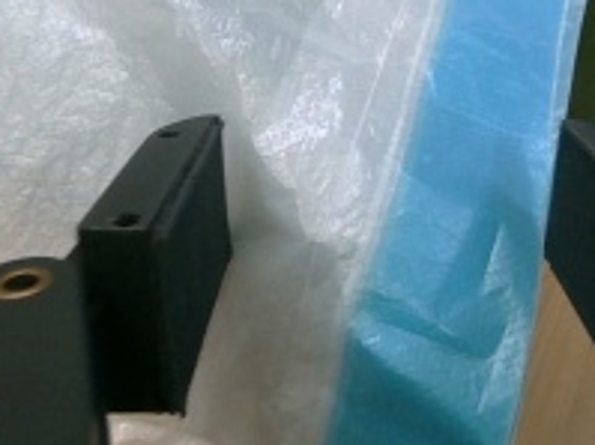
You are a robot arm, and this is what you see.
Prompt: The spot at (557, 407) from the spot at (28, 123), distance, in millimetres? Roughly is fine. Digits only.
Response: 264

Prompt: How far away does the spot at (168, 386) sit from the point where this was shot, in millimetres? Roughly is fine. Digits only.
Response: 80

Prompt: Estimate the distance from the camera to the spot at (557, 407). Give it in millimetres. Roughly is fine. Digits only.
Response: 288

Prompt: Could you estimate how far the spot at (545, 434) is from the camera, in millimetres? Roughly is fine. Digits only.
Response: 282

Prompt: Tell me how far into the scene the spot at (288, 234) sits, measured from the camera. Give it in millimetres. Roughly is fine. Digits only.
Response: 92

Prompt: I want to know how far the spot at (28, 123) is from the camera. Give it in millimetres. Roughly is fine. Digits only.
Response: 103

